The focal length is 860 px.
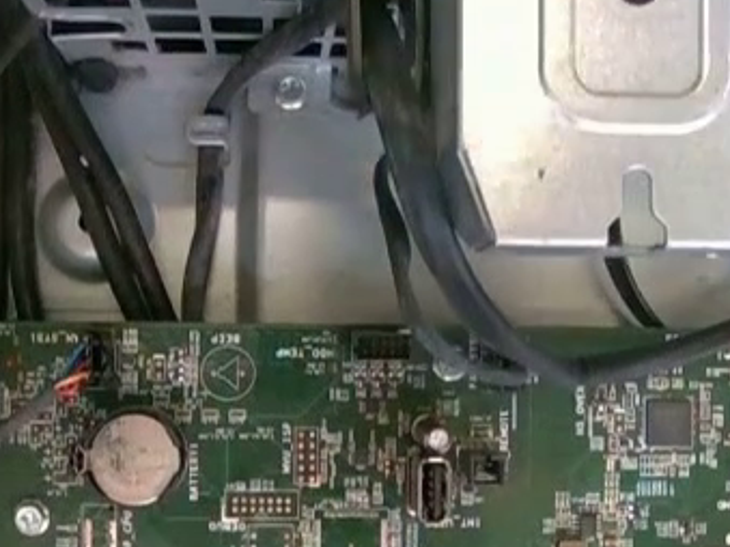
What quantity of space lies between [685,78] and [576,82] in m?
0.015

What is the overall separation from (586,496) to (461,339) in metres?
0.047

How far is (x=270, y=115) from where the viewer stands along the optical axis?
21.1cm

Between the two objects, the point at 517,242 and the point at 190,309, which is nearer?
the point at 517,242

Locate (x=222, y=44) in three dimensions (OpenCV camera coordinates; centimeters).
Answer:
(-3.2, -5.1, 19.5)

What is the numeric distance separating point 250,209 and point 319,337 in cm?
3.8

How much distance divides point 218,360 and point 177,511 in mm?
35

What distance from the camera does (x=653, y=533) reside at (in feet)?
0.653

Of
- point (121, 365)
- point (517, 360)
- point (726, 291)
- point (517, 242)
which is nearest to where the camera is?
point (517, 242)

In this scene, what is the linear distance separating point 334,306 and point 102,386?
0.058 meters

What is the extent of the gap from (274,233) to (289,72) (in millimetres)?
39

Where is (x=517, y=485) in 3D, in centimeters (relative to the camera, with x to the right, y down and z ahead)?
(3.5, 4.9, 19.7)

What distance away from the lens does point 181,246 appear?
208mm

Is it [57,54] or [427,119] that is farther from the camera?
[57,54]

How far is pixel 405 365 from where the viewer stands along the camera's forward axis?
19.5 centimetres

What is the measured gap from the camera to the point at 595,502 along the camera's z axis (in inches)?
7.80

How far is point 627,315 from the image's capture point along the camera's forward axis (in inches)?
8.49

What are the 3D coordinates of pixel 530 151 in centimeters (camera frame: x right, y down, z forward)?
(2.2, -1.6, 11.7)

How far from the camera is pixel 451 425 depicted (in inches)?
7.70

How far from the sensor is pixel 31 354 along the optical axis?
0.611 ft

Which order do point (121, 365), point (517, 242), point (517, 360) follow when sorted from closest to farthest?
point (517, 242) → point (517, 360) → point (121, 365)

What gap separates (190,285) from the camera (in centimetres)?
20.3

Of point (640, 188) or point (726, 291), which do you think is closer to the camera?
point (640, 188)
